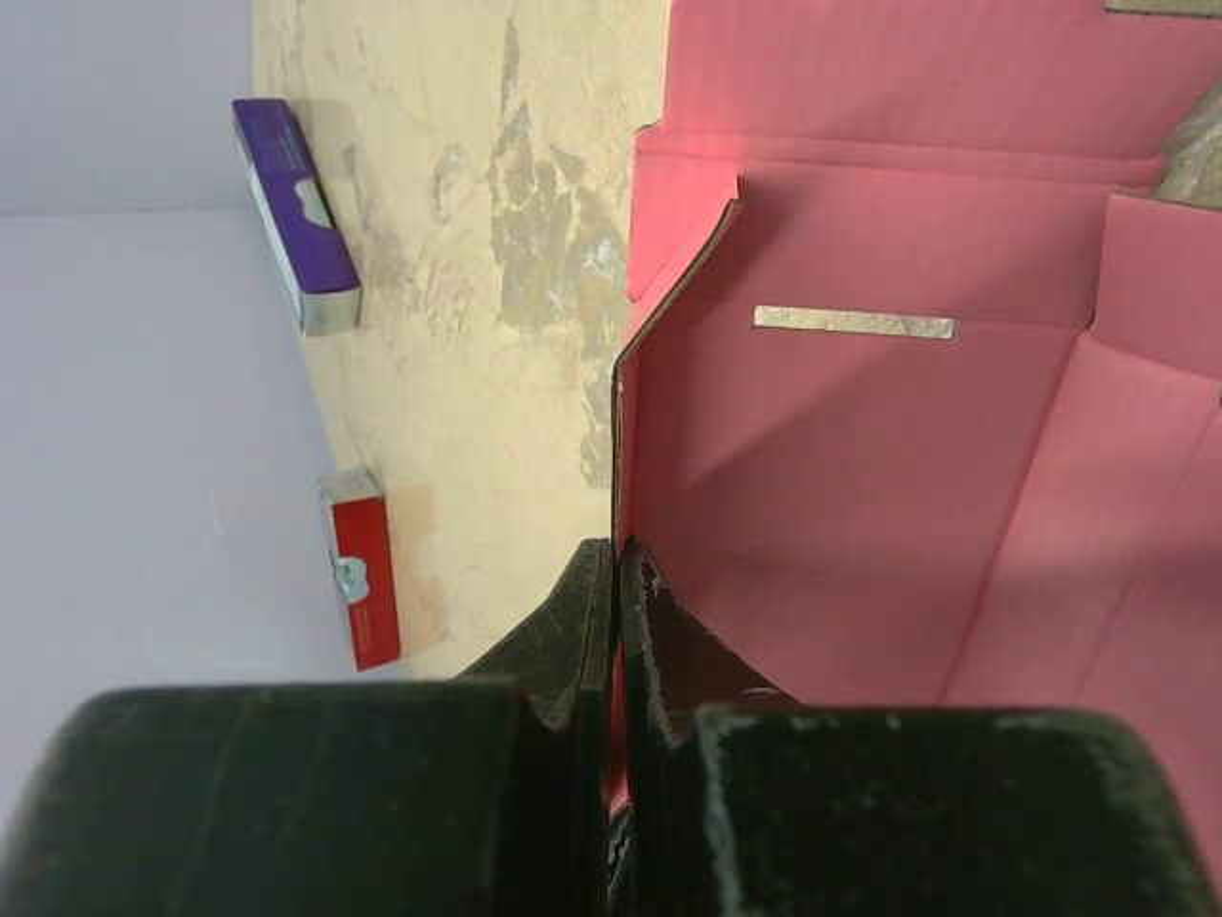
Operator: Robot gripper fingers open to 100 mm: is the purple carton at pixel (x=319, y=277) too wide to fit between them? (Y/N)
Robot: N
Operator: Which way should someone move the purple carton at pixel (x=319, y=277) so it appears centred left-to-right in the photo, with the camera unchanged?
Robot: Right
